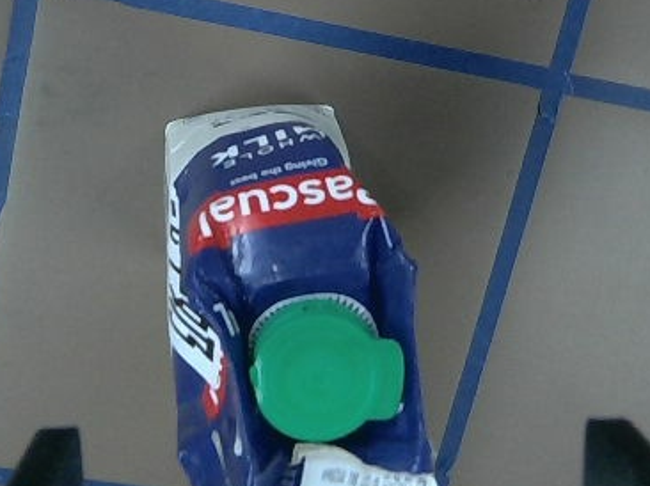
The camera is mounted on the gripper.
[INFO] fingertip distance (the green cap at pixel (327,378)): 2.9 centimeters.
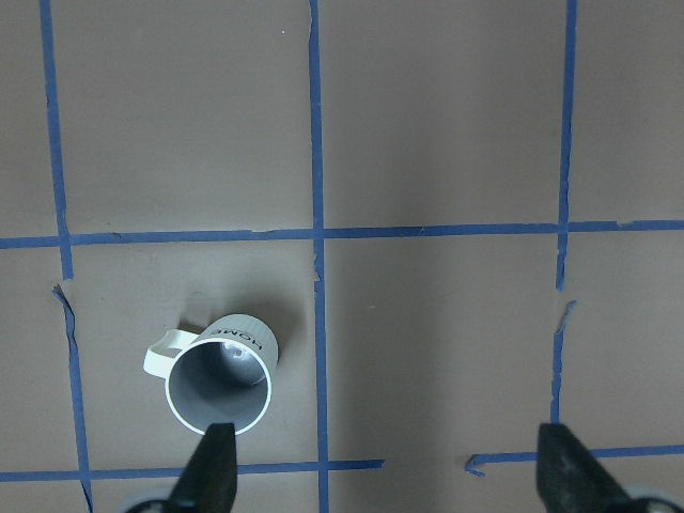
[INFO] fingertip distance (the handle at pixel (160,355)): 31.1 centimeters.
